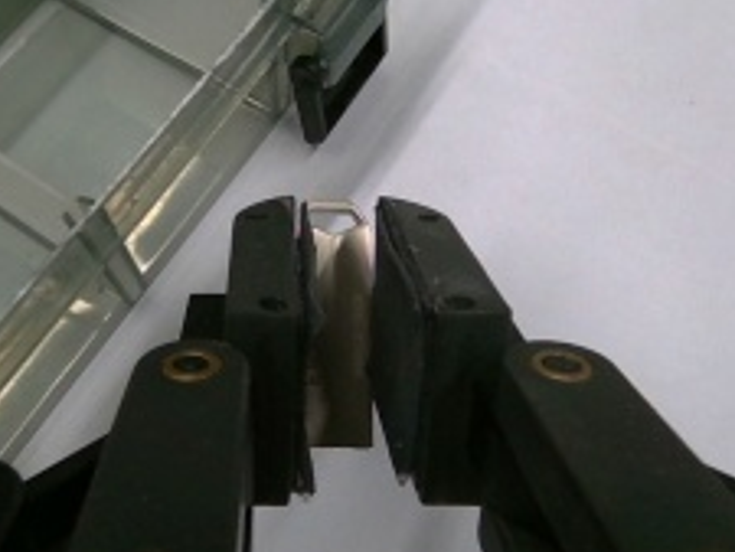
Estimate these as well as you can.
Operator: From the camera, how far is the surface at column 135, row 135? Answer in a sentence.
Robot: The range from the camera to the surface at column 135, row 135 is 14.6 centimetres.
Operator: Based on this photo, what's the distance between the surface at column 338, row 119 and the surface at column 661, row 344? Answer in a sentence.
Robot: The vector from the surface at column 338, row 119 to the surface at column 661, row 344 has a length of 7.6 centimetres.
Operator: Distance of the surface at column 311, row 181 from camera < 6.8 centimetres?
Robot: No.
Operator: Pick the farther one: the surface at column 671, row 471 or the surface at column 661, row 344. Answer in a sentence.
Robot: Of the pair the surface at column 671, row 471 and the surface at column 661, row 344, the one farther out is the surface at column 661, row 344.
Operator: Estimate how far the surface at column 671, row 471 lies from the surface at column 622, row 393 in the physical scene. Answer in a sentence.
Robot: A straight line from the surface at column 622, row 393 to the surface at column 671, row 471 would be 1.1 centimetres long.
Operator: For this image, is the camera closer to the surface at column 622, row 393 or not, when compared with the surface at column 338, row 119?
Robot: Yes.
